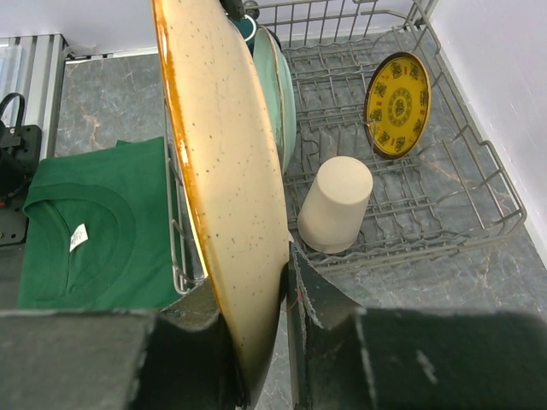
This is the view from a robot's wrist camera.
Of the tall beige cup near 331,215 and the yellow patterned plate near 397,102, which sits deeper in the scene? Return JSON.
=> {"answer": "yellow patterned plate"}
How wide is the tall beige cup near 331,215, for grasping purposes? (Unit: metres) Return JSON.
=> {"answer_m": 0.069}
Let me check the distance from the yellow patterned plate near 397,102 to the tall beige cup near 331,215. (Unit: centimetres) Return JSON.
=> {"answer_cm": 23.7}
